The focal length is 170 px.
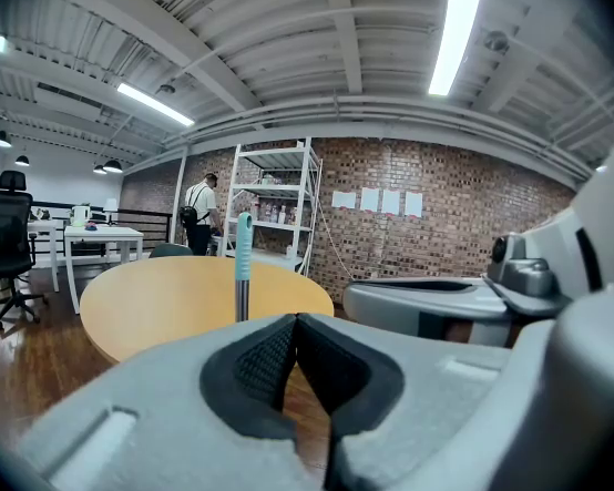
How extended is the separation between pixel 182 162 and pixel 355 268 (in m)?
4.07

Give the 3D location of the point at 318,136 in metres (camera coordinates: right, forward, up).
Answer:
(0.191, 2.227, 1.629)

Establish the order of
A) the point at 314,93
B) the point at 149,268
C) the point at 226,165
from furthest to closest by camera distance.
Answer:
the point at 226,165 > the point at 314,93 > the point at 149,268

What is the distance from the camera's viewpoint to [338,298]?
2.27 metres

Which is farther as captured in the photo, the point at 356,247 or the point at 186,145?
the point at 186,145

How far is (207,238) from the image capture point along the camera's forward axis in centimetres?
202.9

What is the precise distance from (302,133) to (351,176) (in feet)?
3.54

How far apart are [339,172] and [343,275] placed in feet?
4.65

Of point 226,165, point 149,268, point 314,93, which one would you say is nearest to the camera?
point 149,268

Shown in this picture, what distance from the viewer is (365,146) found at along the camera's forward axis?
205.3cm

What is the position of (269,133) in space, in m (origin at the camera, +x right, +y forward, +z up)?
(-0.614, 2.452, 1.905)

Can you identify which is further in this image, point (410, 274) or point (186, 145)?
point (186, 145)

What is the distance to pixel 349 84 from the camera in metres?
1.41

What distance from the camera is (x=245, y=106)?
1.90 meters

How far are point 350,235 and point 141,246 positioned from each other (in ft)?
8.24

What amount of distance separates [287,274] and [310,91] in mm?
2604

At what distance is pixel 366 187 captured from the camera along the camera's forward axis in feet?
6.86

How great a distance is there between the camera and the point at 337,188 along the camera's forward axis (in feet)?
7.22

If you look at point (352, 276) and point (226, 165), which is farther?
point (226, 165)

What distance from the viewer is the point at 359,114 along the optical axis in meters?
1.77

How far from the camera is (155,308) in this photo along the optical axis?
364 mm

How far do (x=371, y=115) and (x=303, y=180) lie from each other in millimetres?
1314

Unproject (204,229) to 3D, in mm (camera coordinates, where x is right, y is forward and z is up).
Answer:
(-1333, 1947, 194)
